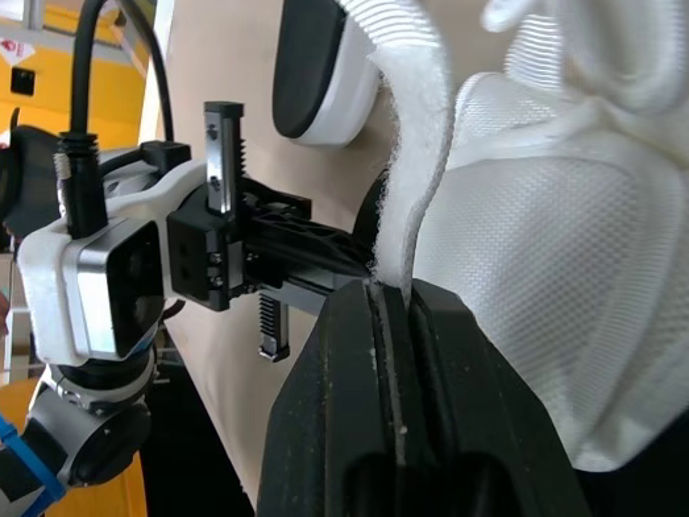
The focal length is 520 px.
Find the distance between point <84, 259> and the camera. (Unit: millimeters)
approx. 155 millimeters

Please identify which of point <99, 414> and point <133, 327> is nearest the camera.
point <133, 327>

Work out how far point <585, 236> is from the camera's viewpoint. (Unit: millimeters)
approx. 103 millimeters

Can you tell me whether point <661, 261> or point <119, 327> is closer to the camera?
point <661, 261>

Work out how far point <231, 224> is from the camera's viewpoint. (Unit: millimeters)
approx. 199 millimeters

